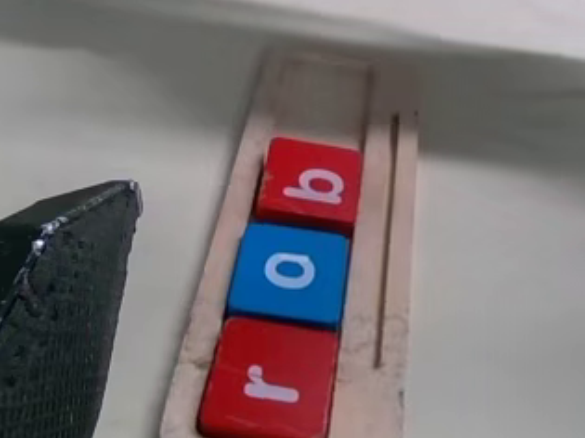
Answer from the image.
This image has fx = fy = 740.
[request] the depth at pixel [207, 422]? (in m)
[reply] 0.195 m
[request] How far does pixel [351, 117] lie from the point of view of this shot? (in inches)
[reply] 11.0 in
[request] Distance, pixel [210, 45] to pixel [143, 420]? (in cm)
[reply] 16.2 cm
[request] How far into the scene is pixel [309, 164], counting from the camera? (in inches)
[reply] 9.9 in
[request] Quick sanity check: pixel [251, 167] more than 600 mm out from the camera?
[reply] Nope
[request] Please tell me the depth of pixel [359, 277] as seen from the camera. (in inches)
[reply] 9.1 in
